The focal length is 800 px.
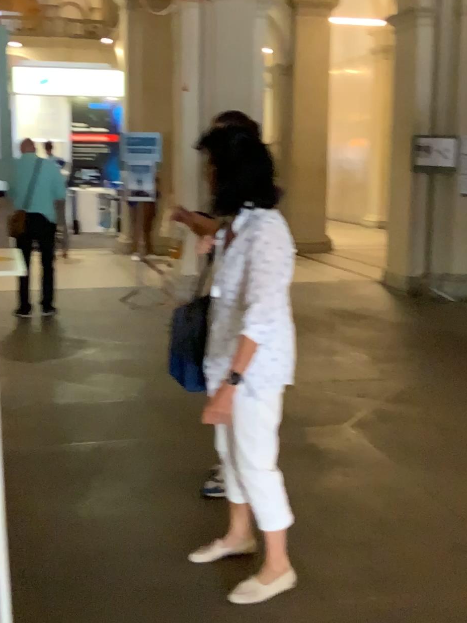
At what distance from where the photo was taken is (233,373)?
2667mm

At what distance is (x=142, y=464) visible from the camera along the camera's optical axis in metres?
4.00

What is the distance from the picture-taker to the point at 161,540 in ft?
10.5

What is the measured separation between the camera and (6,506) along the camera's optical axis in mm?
3469

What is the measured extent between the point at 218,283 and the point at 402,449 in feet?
6.43

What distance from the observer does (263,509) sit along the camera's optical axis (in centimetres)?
289

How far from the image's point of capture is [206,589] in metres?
2.84

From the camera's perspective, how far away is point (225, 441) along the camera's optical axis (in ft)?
9.64

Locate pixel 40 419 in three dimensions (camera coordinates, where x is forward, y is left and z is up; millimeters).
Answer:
(4697, 1127, -628)

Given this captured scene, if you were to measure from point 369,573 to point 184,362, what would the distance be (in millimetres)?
1016

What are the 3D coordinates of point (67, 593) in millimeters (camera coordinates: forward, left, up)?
(2812, 572, -961)

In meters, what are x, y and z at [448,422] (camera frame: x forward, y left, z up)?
(4.70, -1.22, -0.63)

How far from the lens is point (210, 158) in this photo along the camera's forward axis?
2.58 m

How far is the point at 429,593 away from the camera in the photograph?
2899 mm
